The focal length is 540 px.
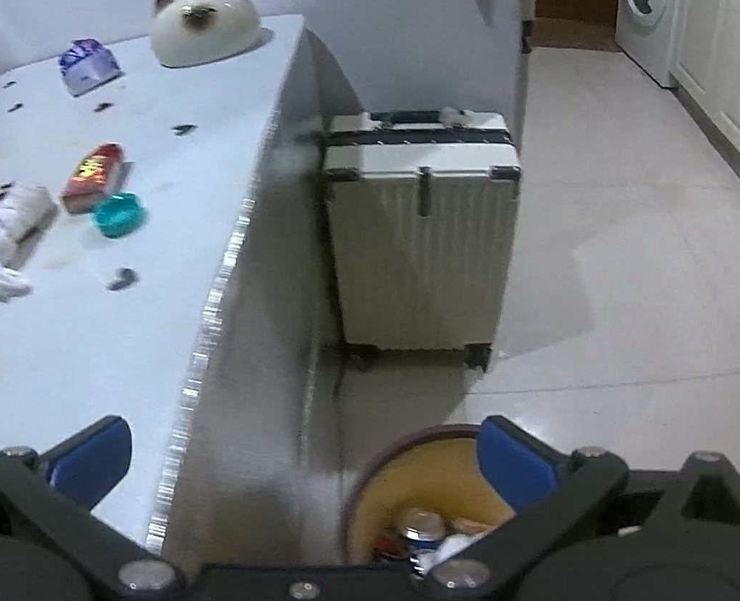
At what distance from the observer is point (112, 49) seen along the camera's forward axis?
0.873 m

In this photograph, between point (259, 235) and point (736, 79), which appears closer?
point (259, 235)

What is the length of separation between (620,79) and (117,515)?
2.689 meters

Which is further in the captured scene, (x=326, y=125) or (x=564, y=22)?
(x=564, y=22)

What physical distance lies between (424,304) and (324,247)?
258 millimetres

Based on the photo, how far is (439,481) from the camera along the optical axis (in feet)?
2.094

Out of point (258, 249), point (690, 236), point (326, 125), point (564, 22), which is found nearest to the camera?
point (258, 249)

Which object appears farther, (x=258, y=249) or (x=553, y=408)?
(x=553, y=408)

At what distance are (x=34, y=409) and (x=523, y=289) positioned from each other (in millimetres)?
1248

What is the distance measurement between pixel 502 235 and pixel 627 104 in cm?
162.9

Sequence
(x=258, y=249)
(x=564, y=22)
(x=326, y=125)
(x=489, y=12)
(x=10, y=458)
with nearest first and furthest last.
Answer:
(x=10, y=458) → (x=258, y=249) → (x=489, y=12) → (x=326, y=125) → (x=564, y=22)

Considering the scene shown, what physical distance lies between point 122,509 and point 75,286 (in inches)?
9.04

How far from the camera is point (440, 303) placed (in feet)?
3.611

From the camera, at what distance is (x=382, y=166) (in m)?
0.881

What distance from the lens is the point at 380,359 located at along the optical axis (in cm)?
127.1

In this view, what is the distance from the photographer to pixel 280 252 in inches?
24.10

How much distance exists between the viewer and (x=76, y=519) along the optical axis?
6.2 cm

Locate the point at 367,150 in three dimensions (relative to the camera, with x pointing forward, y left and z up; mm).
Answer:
(917, 2, 261)

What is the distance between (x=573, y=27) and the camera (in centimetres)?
266.8

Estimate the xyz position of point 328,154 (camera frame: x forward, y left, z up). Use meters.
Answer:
(0.919, 0.069, 0.256)

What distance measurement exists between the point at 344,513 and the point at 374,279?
0.592 m

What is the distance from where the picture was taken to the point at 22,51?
2.922ft

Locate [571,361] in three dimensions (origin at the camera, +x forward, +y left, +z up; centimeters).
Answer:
(123.4, -49.2, -14.7)
